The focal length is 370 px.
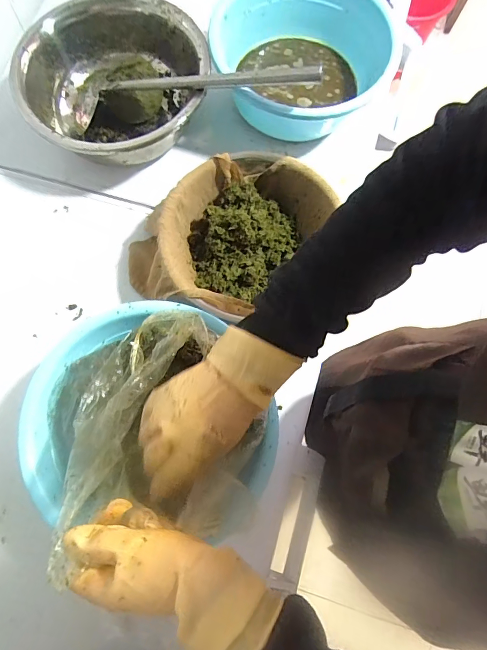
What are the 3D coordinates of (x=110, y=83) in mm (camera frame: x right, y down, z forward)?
(-246, -440, 689)

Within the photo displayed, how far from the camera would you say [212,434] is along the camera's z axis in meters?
0.342

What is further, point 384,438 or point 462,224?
point 384,438

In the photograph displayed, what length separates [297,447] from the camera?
0.621m

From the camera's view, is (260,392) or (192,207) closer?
(260,392)

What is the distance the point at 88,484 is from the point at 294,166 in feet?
1.824

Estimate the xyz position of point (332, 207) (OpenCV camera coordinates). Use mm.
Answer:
(142, -187, 619)

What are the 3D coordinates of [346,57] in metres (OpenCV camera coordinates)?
(0.214, -0.560, 0.827)

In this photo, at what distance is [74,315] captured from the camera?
653 mm

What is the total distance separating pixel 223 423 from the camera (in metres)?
0.350

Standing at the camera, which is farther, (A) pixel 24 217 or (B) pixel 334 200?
(A) pixel 24 217

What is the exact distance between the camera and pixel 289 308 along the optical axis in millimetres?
374

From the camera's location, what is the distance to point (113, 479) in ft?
1.320

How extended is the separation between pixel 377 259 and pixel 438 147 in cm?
9.7

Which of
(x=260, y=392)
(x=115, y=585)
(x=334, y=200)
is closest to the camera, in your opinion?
(x=115, y=585)

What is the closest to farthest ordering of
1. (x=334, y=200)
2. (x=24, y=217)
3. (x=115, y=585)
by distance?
(x=115, y=585) < (x=334, y=200) < (x=24, y=217)

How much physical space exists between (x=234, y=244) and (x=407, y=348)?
0.306m

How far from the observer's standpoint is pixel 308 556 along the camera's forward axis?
1.257 metres

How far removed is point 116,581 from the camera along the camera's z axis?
0.277 metres

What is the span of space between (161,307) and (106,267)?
0.225 m

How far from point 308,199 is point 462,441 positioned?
467mm

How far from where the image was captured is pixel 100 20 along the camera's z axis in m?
0.754

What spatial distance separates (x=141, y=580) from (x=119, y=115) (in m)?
0.817
